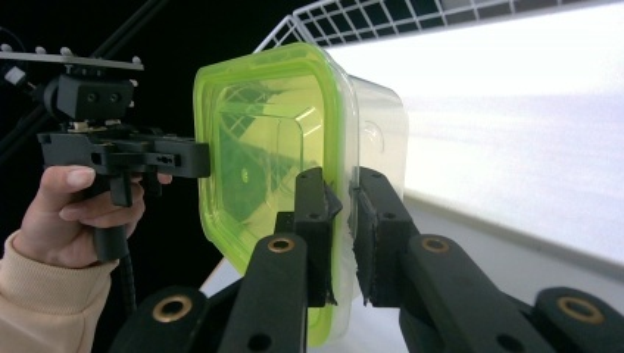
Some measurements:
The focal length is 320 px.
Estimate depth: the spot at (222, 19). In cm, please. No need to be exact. 120
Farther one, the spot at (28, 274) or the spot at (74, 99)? spot at (28, 274)
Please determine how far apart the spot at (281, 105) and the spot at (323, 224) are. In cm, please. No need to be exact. 12
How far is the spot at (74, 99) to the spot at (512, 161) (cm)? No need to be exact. 42
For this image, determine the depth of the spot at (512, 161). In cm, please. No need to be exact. 36
